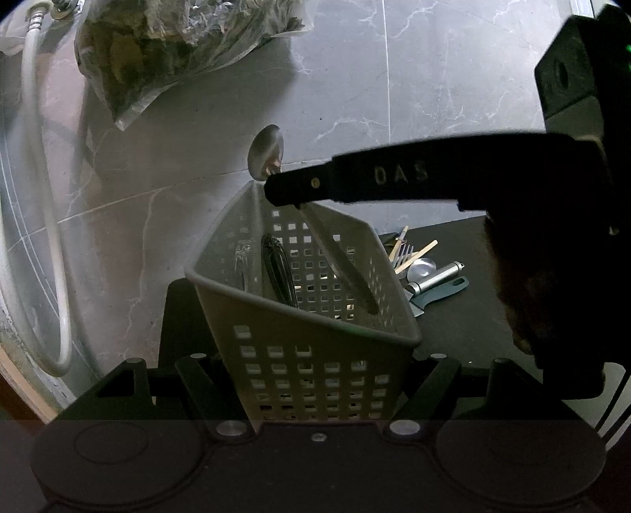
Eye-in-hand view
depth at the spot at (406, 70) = 372 mm
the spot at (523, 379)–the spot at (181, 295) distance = 392 mm
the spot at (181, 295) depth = 373 mm
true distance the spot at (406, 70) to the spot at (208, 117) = 307 mm
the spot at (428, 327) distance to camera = 297 mm
